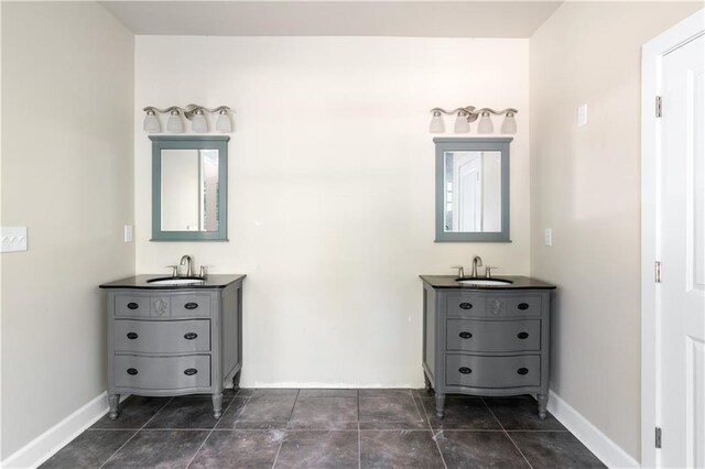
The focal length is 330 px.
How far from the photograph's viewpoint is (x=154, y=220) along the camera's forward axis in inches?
102

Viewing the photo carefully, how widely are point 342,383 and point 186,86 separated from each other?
2627 millimetres

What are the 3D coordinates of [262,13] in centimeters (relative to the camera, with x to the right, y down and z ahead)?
(-62, -154, 232)

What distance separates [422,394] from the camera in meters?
2.50

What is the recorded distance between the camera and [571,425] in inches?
81.0

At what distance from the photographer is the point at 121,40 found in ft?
8.09

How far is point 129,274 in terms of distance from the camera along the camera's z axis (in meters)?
2.54

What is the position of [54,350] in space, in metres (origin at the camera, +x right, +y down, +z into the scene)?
(-1.71, 0.67, 1.91)

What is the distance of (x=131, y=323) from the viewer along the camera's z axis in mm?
2121

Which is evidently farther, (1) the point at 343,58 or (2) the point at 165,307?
(1) the point at 343,58

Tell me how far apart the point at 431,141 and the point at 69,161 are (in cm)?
242

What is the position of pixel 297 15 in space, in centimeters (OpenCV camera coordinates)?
(-38, -154, 234)

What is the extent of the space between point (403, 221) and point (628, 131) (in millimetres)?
1423

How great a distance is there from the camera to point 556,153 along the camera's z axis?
227cm

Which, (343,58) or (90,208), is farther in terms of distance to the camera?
(343,58)

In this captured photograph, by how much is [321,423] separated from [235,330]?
893mm

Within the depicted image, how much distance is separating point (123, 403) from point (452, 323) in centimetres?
236

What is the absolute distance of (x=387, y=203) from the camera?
2.61m

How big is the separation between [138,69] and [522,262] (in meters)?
3.37

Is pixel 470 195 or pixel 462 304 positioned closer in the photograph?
pixel 462 304

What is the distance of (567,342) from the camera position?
2.15 metres
